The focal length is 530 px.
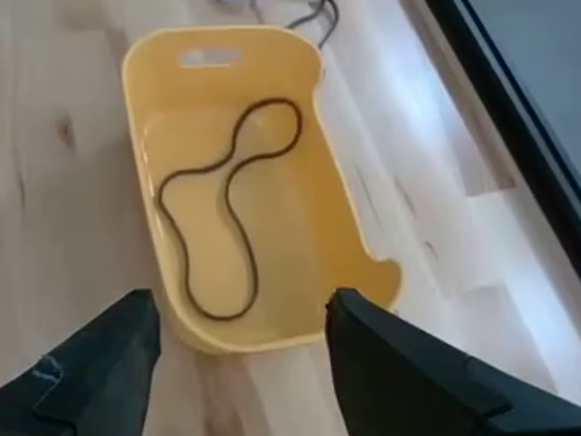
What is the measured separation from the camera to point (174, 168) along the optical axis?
281mm

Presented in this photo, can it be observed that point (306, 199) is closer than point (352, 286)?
No

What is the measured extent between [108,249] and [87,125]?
7.4cm

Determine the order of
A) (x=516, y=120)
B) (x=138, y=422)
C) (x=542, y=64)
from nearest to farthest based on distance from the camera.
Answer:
(x=138, y=422) → (x=516, y=120) → (x=542, y=64)

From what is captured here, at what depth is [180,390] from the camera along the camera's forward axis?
0.24 metres

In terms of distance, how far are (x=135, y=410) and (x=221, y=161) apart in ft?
0.72

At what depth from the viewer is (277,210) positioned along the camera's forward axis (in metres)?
0.29

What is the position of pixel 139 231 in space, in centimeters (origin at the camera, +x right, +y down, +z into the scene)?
(-7.7, 0.7, 26.3)

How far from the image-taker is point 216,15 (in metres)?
0.34

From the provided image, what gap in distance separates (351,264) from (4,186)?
17.6 centimetres

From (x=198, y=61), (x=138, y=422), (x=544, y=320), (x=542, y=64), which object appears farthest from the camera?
(x=542, y=64)

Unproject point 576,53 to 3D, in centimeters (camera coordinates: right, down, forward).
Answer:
(88.5, -51.6, 184.1)

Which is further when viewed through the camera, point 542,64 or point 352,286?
point 542,64

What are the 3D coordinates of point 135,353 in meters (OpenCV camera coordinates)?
(-0.024, 0.021, 0.079)

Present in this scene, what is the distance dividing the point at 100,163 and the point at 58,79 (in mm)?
58

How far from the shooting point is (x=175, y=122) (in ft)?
0.96

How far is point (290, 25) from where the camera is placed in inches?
14.14

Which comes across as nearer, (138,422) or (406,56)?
(138,422)

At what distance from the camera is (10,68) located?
27.5 centimetres

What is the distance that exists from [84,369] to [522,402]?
55 mm

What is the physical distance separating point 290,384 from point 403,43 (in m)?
0.25

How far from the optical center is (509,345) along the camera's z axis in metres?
0.31

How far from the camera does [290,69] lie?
0.936ft
